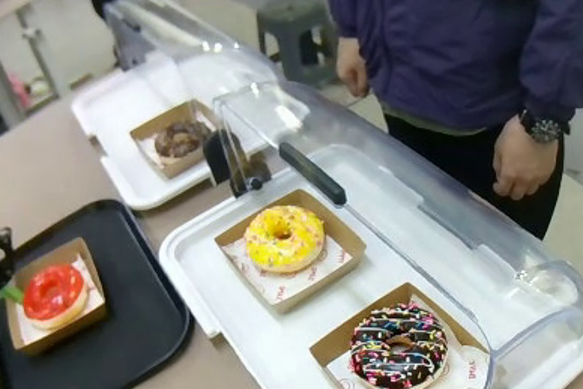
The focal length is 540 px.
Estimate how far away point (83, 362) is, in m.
0.592
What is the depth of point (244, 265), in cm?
63.7
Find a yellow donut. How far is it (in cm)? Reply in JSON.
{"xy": [284, 238], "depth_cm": 64.2}
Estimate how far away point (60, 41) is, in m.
2.909
